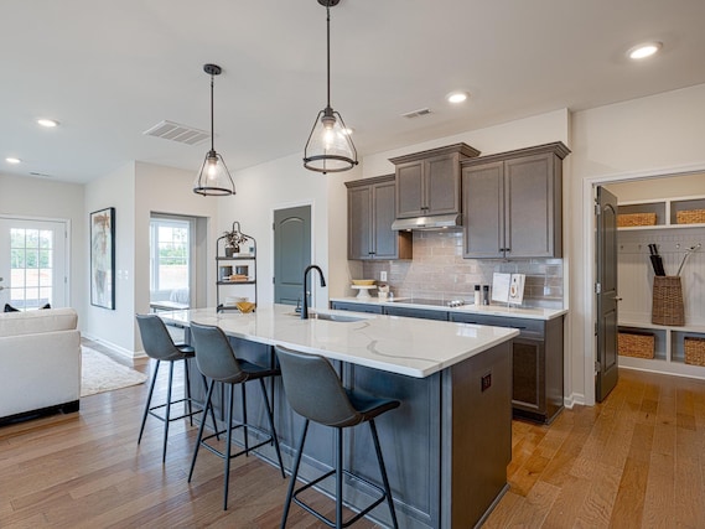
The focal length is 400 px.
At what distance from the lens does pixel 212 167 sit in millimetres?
3107

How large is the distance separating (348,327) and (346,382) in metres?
0.39

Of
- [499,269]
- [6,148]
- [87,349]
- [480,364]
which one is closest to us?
[480,364]

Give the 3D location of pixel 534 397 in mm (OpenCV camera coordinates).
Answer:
(1519, 1103, 3314)

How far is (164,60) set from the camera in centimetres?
285

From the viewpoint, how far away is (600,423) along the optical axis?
130 inches

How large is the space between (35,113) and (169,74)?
1862 mm

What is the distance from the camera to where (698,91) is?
319cm

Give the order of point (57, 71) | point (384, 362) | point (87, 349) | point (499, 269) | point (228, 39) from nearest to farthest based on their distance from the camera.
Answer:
point (384, 362) < point (228, 39) < point (57, 71) < point (499, 269) < point (87, 349)

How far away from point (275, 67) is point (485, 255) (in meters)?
2.49

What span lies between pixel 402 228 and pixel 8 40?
3469mm

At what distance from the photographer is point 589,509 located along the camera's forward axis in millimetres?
2154

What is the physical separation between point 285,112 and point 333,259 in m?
1.90

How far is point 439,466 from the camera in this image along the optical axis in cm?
181

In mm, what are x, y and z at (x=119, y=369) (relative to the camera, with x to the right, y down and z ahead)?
(-2864, 1295, 4943)

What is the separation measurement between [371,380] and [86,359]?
4.97 m

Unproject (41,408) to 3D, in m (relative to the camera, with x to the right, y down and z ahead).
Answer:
(-2.68, 1.24, 3.47)

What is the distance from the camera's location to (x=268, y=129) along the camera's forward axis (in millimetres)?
4355

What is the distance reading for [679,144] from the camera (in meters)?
3.26

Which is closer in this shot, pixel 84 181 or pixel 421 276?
pixel 421 276

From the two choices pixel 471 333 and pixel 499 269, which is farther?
pixel 499 269

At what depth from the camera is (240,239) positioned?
12.7 feet

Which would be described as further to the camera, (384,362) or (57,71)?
(57,71)
